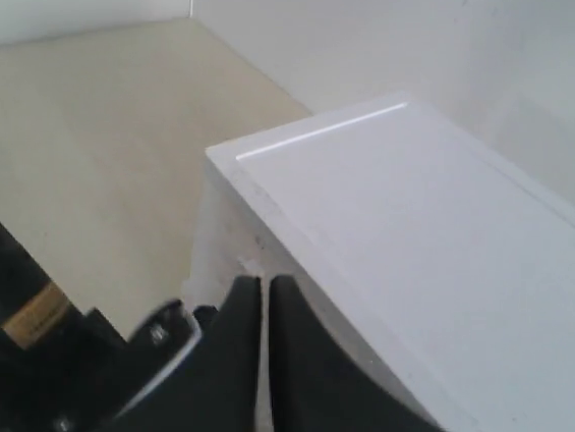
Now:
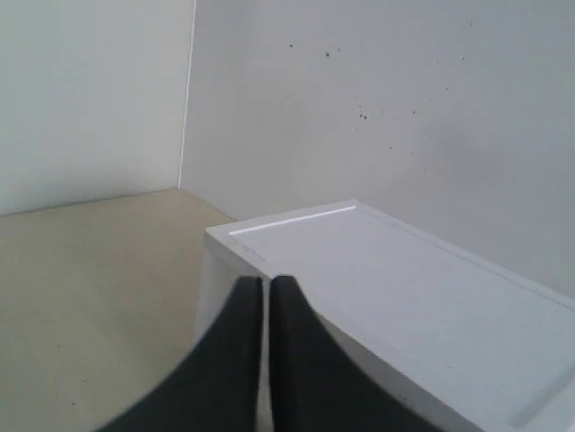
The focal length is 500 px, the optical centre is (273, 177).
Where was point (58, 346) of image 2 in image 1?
[48, 232]
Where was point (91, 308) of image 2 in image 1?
[85, 182]
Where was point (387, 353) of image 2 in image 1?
[433, 392]
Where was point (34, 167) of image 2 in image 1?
out of view
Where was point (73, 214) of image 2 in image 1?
[67, 51]
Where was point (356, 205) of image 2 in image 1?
[407, 101]
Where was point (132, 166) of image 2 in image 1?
out of view
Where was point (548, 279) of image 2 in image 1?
out of view
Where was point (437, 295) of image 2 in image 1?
[503, 274]
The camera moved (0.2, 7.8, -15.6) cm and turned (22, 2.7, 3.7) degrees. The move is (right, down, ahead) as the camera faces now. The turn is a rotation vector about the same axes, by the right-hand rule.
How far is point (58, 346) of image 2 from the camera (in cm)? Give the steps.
Same point in image 1: (48, 232)
Lens distortion: small
With the camera's turn undone = (48, 232) rotated by (-22, -2.7, -3.7) degrees = (-3, 469)
Parallax in y = 469 - 346 = 123 px
Pixels from centre = 469 - 177 = 292 px
Depth = (focal length * move down - pixels from centre * move ahead) / parallax = (500 * 7.8 - 292 * (-15.6)) / 123 = (3900 - (-4555.2)) / 123 = 8455.2 / 123 = 68.7 cm
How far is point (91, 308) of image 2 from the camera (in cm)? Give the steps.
Same point in image 1: (85, 182)
Lens distortion: small
With the camera's turn undone = (85, 182) rotated by (-22, -2.7, -3.7) degrees = (47, 402)
Parallax in y = 402 - 308 = 94 px
Pixels from centre = 402 - 177 = 225 px
Depth = (focal length * move down - pixels from centre * move ahead) / parallax = (500 * 7.8 - 225 * (-15.6)) / 94 = (3900 - (-3510)) / 94 = 7410 / 94 = 78.8 cm
